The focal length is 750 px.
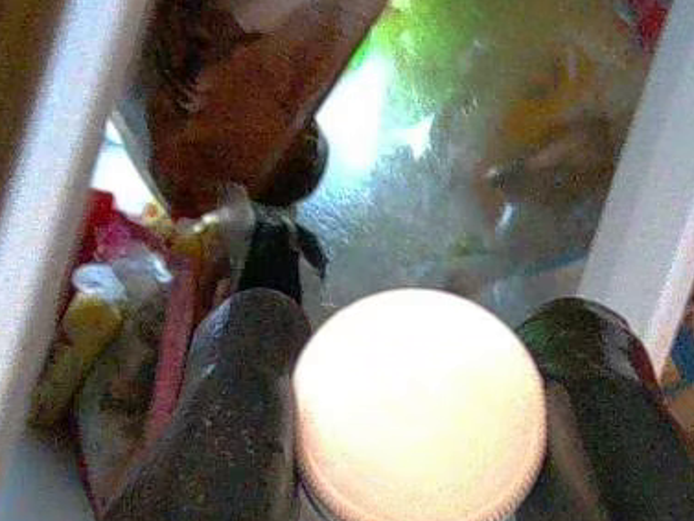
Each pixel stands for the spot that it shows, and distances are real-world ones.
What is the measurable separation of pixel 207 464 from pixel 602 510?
3.5 centimetres

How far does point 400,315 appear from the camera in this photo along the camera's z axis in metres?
0.085

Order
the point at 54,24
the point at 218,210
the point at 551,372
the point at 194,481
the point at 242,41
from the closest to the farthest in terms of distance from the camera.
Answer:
the point at 194,481, the point at 551,372, the point at 54,24, the point at 242,41, the point at 218,210

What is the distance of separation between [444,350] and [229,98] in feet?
1.063

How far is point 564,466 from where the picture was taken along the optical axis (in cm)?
7.4

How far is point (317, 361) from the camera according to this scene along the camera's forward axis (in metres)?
0.083

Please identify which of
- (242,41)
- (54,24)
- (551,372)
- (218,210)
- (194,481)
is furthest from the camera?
(218,210)

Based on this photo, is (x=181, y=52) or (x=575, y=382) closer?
(x=575, y=382)

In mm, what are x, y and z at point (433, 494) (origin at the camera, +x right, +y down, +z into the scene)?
(9, 24, 77)

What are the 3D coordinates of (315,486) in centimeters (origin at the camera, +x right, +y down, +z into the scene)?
(-0.3, 2.4, 7.8)

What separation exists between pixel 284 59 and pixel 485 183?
0.122 m

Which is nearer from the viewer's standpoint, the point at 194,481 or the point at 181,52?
the point at 194,481

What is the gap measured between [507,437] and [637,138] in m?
0.172

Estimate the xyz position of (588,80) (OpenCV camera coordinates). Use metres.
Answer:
(0.118, -0.088, 0.368)

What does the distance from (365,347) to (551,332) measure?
2.4cm

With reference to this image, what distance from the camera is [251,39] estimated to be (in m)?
0.367

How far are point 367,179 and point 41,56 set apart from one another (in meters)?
0.326

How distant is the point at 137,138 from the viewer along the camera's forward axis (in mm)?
417

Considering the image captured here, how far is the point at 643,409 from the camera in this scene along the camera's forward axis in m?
0.074

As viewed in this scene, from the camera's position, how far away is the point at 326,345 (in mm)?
84

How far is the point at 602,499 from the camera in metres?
0.065

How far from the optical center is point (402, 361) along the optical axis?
0.083 metres

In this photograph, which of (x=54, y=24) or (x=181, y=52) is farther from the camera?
(x=181, y=52)
